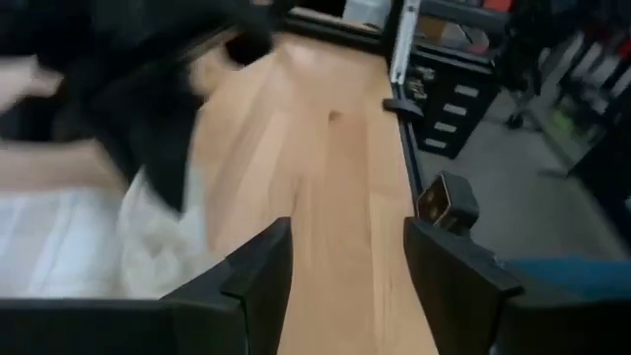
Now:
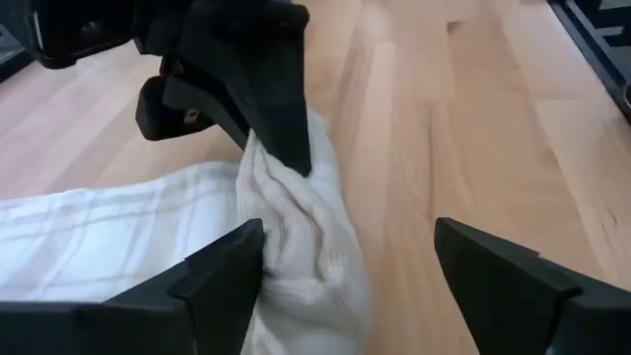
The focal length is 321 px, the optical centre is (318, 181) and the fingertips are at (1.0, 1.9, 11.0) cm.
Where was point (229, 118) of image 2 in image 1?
[123, 157]
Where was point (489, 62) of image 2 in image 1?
[350, 154]
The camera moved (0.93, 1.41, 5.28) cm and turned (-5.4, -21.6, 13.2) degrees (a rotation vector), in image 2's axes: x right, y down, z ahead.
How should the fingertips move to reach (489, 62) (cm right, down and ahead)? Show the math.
Same point in image 1: (350, 154)
Lens distortion: small
Without the rotation = (350, 154) rotated by (5.4, 21.6, -13.2) degrees = (472, 95)
Parallax in y = 95 - 62 = 33 px
Pixels from centre = 95 - 181 = -86 px
Depth = (focal length × move down - pixels from centre × move ahead) / parallax = (321 × 1.41 - (-86) × 5.28) / 33 = (452.61 - (-454.08)) / 33 = 906.69 / 33 = 27.5 cm
Right of the camera ≈ 14.9 cm
Down from the camera ≈ -10.3 cm
From the fingertips = (right, down, depth) - fingertips = (14.9, -10.3, 27.5) - (1.0, 1.9, 11.0) = (13.9, -12.2, 16.5) cm
Is that point where the fingertips would close? no
